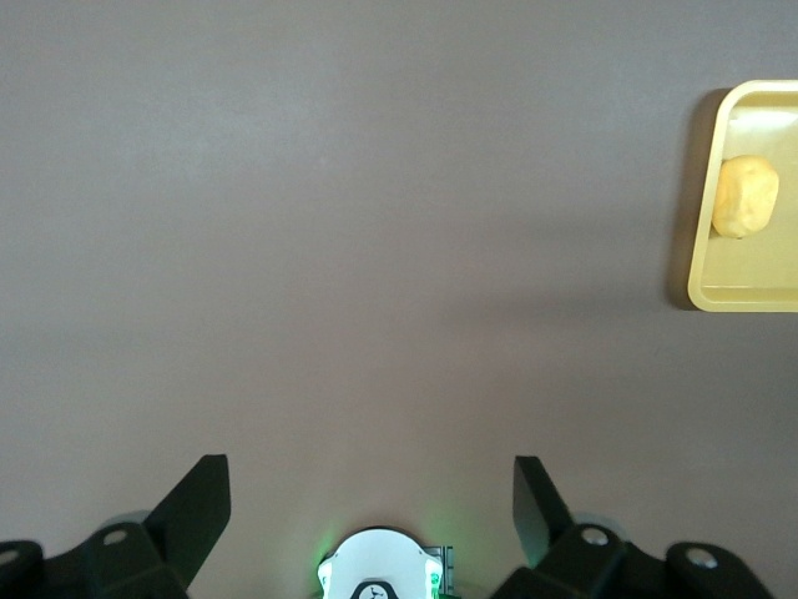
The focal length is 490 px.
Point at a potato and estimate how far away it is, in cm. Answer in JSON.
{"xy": [746, 194], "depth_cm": 52.9}
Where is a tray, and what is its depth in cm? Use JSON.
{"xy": [749, 273], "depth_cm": 58.9}
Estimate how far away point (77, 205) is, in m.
0.58
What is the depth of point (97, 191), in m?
0.57
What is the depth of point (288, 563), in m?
0.71
